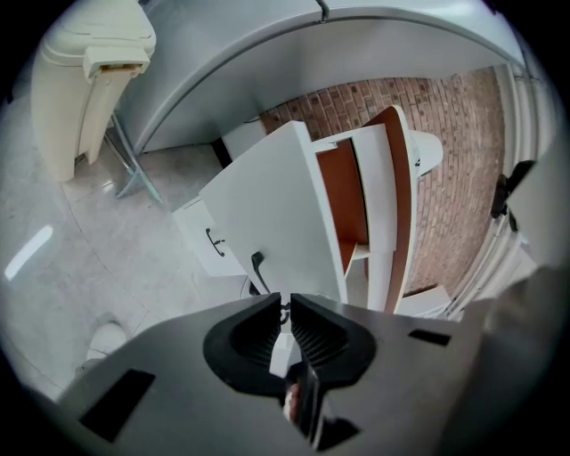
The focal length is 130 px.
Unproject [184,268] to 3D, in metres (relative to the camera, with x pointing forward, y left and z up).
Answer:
(0.448, 0.395, -0.165)

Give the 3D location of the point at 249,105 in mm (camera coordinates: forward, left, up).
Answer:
(459, 152, 529)

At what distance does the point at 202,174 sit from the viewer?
63.4cm

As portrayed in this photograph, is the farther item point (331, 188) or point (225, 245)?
point (225, 245)

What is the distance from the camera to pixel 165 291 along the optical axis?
0.350 m

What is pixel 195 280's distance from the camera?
18.76 inches

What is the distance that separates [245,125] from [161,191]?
1.892 ft

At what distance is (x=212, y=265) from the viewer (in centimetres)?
51.0

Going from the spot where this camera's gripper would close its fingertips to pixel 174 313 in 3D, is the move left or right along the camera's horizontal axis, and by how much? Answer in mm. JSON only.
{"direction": "left", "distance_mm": 404}

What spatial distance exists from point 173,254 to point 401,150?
28.67 inches

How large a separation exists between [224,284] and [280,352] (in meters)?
0.721

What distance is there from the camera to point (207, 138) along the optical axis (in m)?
0.613

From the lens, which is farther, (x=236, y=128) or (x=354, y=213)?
(x=236, y=128)

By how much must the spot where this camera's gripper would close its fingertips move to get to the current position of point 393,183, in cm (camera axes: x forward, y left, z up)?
(14.4, -24.2, 15.4)

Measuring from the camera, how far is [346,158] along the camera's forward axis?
0.291m

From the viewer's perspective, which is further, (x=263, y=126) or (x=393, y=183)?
(x=263, y=126)

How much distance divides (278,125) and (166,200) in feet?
2.282

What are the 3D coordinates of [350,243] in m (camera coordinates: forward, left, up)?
(0.390, -0.202, -0.052)

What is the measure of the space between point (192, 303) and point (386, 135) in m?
0.797

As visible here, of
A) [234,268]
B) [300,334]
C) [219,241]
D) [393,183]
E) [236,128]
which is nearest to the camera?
[300,334]

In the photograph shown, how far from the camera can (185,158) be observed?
1.761ft

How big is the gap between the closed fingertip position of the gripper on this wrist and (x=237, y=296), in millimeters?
724

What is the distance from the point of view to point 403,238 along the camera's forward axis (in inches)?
10.54

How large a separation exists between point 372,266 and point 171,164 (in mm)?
877

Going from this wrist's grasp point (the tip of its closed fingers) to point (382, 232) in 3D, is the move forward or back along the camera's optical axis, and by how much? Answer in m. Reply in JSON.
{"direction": "forward", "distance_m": 0.199}

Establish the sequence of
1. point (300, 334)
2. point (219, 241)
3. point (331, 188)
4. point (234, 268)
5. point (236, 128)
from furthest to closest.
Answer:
point (236, 128), point (234, 268), point (219, 241), point (331, 188), point (300, 334)

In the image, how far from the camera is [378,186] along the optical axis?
10.45 inches
